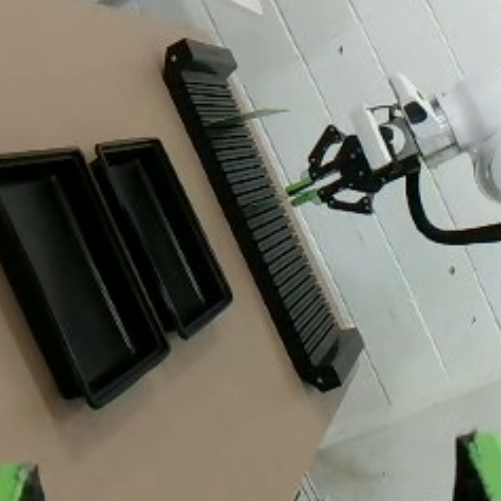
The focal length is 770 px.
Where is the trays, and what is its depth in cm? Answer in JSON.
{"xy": [68, 271], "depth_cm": 58.9}
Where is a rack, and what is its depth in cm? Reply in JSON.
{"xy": [254, 208], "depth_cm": 98.9}
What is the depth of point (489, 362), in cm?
208.0
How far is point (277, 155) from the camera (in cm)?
217.5
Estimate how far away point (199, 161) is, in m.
0.941
